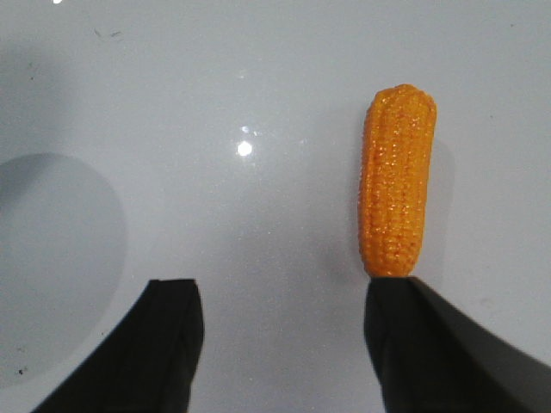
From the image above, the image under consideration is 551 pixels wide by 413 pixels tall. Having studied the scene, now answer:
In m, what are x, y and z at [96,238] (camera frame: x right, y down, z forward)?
(-0.136, 0.033, 0.329)

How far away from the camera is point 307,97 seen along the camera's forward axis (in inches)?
13.58

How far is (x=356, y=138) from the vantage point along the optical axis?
32.2cm

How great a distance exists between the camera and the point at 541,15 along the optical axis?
33.2 cm

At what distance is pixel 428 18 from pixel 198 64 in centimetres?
19.9

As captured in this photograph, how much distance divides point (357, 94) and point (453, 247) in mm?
138

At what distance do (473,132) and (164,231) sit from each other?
0.238 m

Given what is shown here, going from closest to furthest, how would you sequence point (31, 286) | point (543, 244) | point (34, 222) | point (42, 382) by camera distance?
point (543, 244) → point (42, 382) → point (31, 286) → point (34, 222)

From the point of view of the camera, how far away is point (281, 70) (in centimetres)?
36.0

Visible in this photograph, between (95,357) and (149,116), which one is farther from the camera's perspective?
(149,116)

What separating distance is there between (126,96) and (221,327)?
0.733ft

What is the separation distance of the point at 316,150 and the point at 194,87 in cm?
12.7

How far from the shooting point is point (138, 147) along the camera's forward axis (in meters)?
0.357

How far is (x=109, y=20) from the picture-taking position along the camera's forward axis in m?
0.425

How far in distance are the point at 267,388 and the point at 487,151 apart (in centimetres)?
21.8

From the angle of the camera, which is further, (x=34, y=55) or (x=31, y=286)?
(x=34, y=55)

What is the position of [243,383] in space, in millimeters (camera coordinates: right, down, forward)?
(-19, 118, 271)

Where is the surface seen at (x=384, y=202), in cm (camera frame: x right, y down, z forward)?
(6.8, 0.4, 25.8)

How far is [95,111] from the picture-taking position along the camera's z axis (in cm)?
38.2

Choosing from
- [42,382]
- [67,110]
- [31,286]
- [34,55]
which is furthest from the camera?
[34,55]

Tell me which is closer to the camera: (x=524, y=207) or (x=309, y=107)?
(x=524, y=207)

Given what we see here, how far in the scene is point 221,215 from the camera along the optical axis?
12.53 inches

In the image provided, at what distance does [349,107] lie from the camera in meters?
0.334
